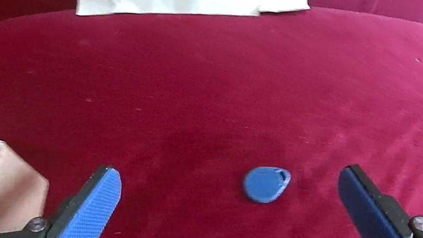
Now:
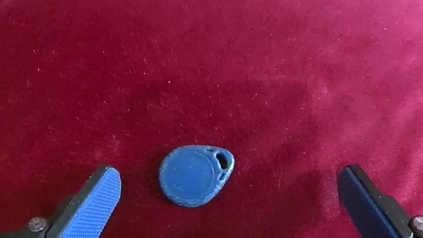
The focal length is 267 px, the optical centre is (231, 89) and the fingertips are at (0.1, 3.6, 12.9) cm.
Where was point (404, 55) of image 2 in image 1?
[396, 110]
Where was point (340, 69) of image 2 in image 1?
[353, 121]
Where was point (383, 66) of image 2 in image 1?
[381, 118]
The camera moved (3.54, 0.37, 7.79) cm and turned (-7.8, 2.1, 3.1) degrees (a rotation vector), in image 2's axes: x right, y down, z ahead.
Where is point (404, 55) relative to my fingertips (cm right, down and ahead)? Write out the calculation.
Match in image 1: (396, 110)
Lens distortion: too large to triangulate
Depth by eye ≈ 15.0 cm
Right of the camera ≈ 11.5 cm
Down from the camera ≈ -2.3 cm
Offset = (right, down, depth) − fingertips = (11.5, -2.3, 15.0) − (0.1, 3.6, 12.9) = (11.4, -5.9, 2.1) cm
Between the fingers? no
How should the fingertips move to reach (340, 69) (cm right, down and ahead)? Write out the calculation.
Match in image 1: (353, 121)
Lens distortion: too large to triangulate
Depth by eye ≈ 14.3 cm
Right of the camera ≈ 6.2 cm
Down from the camera ≈ -1.2 cm
Offset = (right, down, depth) − fingertips = (6.2, -1.2, 14.3) − (0.1, 3.6, 12.9) = (6.1, -4.8, 1.4) cm
Between the fingers? no
